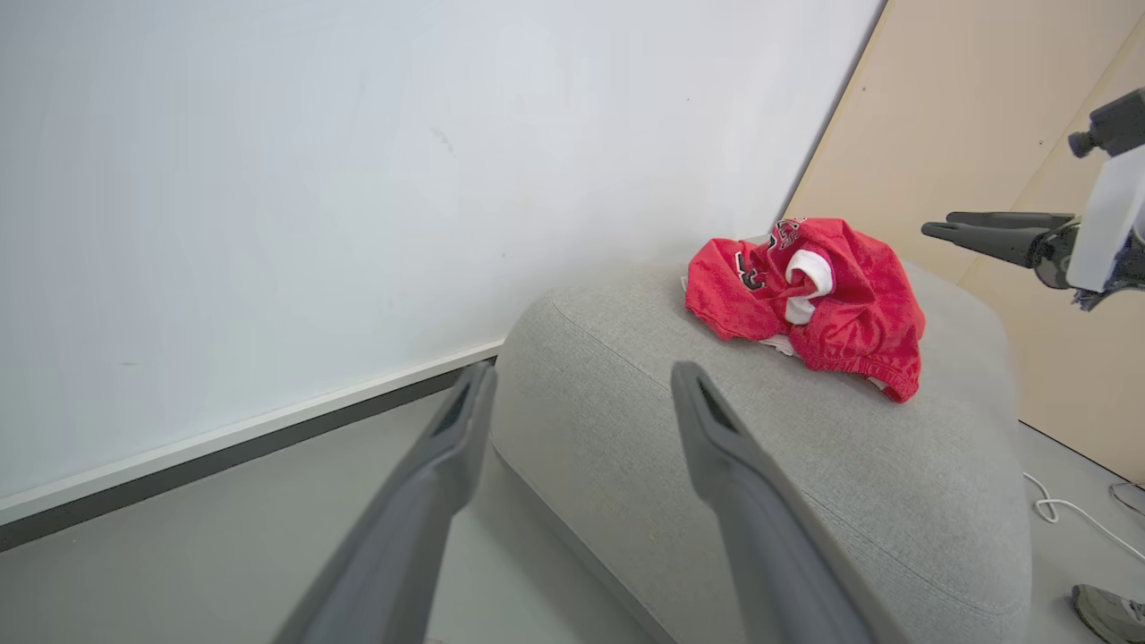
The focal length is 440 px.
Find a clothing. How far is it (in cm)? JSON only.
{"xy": [804, 285], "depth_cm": 42.9}
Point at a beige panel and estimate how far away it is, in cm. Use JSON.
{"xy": [984, 89], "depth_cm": 111.2}
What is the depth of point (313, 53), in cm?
41.0
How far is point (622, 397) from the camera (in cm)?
43.7
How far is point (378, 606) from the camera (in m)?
0.056
